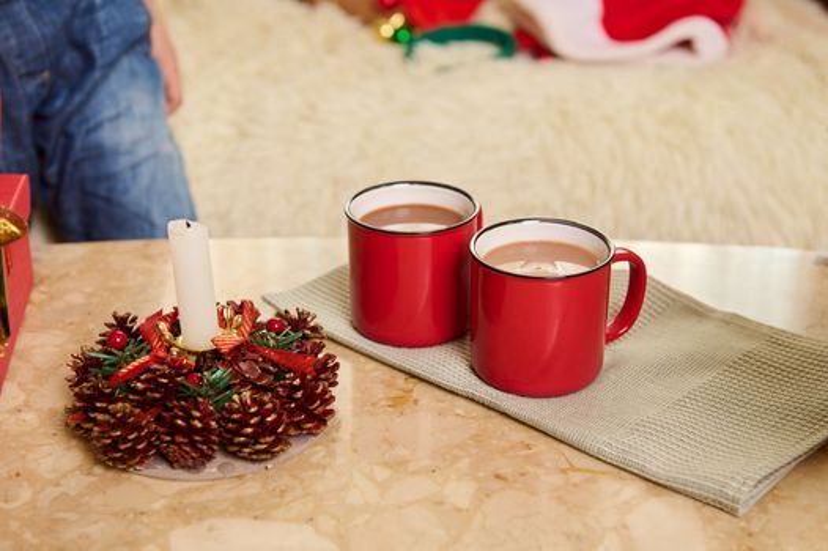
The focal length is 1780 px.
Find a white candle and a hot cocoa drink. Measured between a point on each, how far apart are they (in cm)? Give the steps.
White candle: at (194, 282), depth ≈ 101.7 cm
Hot cocoa drink: at (542, 258), depth ≈ 110.2 cm
Gap across the image ≈ 20.5 cm
Depth gap = 110.2 − 101.7 = 8.5 cm
Total distance = √(gap across the image² + depth gap²) = √(20.5² + 8.5²) = 22.2 cm
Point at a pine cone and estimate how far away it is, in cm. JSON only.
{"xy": [254, 425], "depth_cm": 100.5}
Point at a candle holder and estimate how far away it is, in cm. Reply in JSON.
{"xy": [202, 389], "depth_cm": 101.1}
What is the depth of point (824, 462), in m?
1.017
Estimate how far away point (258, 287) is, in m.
1.248
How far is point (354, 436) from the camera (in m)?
1.055
